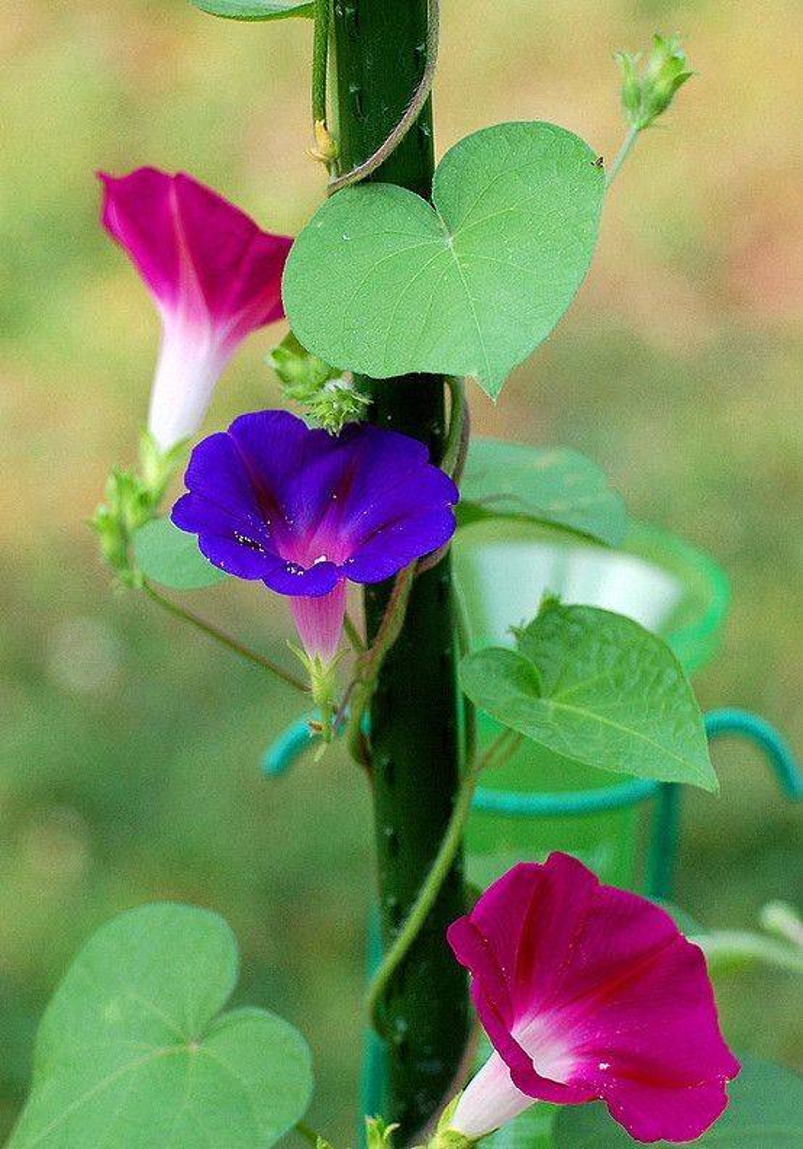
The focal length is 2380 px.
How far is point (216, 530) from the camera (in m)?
0.47
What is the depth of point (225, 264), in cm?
54.8
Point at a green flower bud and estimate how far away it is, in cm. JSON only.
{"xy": [318, 386], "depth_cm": 49.4}
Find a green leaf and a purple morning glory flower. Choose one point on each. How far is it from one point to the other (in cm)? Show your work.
Green leaf: at (451, 260), depth ≈ 46.1 cm
Purple morning glory flower: at (315, 512), depth ≈ 49.7 cm
Gap across the image ≈ 5.5 cm
Depth gap = 49.7 − 46.1 = 3.6 cm
Distance = √(gap across the image² + depth gap²) = √(5.5² + 3.6²) = 6.6 cm
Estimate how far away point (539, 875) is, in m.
0.48
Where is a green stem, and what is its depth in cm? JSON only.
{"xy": [435, 875], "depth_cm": 54.0}
